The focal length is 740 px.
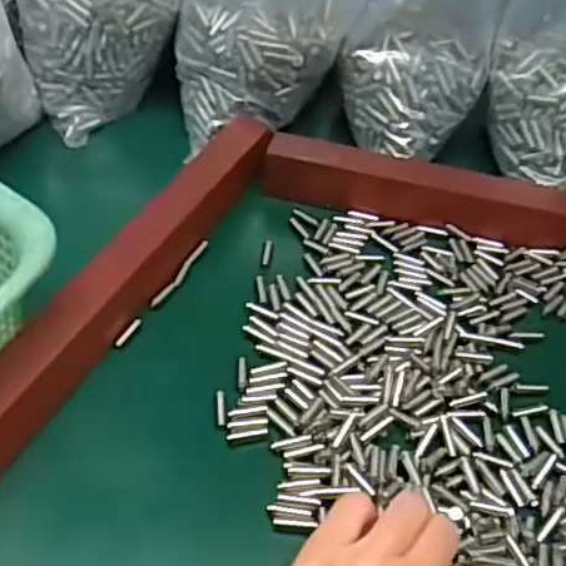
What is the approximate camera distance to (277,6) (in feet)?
1.708

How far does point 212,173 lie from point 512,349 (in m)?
0.214

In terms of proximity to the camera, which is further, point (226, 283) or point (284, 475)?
point (226, 283)

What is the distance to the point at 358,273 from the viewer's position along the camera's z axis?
18.21 inches

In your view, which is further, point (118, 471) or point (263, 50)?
point (263, 50)

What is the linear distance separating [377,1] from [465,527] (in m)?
0.335

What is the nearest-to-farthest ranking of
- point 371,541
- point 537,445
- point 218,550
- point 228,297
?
point 371,541 < point 218,550 < point 537,445 < point 228,297

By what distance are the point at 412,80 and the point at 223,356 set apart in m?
0.235

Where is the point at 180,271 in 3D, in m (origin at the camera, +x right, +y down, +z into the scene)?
(-0.063, -0.007, 0.458)

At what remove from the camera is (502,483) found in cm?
36.4

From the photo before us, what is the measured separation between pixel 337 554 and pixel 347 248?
0.239 m

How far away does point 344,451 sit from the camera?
369mm

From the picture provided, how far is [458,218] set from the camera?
1.616ft

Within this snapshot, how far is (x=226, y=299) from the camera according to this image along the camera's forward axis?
44.4 centimetres

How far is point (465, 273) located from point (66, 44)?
31.7 cm

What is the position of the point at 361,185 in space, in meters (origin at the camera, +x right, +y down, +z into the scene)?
(0.053, -0.065, 0.497)

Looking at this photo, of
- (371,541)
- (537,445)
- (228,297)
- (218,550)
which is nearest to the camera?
(371,541)

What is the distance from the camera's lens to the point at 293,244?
48.1cm

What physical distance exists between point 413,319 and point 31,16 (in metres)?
0.341

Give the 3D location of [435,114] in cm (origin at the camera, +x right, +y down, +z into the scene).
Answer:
(10.7, -11.8, 51.4)

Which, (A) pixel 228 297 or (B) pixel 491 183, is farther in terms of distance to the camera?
(B) pixel 491 183

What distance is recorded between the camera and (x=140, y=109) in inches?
22.98

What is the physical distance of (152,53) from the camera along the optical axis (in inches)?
21.46
